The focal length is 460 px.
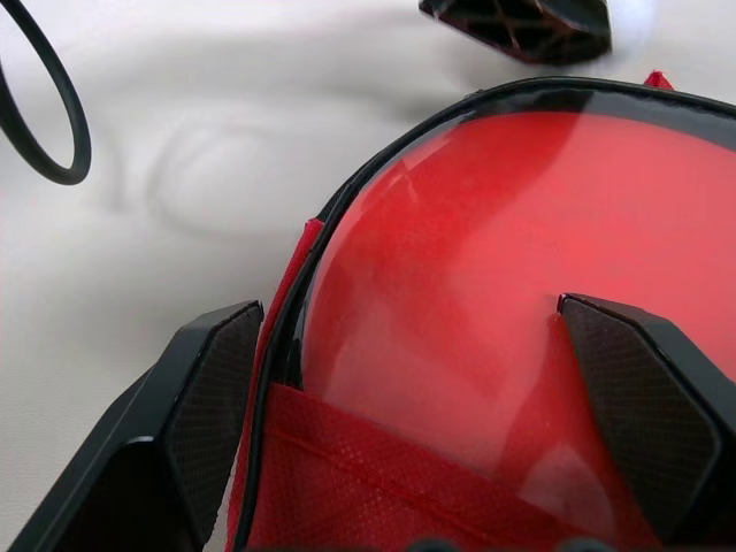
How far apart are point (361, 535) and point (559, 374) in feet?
0.171

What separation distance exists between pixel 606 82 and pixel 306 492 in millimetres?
149

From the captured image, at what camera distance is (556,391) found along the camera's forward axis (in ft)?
0.311

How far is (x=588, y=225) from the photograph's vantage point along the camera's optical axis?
0.120 metres

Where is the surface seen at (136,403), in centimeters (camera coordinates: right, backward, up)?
(-3.1, -6.2, -1.8)

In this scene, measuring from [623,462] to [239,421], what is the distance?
0.068m

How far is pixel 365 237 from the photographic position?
0.383 ft

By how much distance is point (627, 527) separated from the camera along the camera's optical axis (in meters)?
0.079

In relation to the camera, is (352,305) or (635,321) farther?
(352,305)

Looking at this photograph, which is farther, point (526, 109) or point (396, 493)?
point (526, 109)

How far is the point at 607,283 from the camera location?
4.34 inches

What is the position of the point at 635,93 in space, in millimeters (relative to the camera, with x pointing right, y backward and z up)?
(88, -144, 58)

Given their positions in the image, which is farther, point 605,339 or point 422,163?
point 422,163

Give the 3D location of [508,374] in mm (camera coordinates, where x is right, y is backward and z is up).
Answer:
(32, -98, -21)

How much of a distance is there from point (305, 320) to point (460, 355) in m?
0.036

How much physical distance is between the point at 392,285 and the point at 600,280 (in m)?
0.051

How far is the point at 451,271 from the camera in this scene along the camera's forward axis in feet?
0.370

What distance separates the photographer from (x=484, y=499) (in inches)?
3.20

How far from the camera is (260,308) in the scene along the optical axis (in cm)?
9.8

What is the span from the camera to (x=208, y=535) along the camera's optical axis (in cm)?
6.9
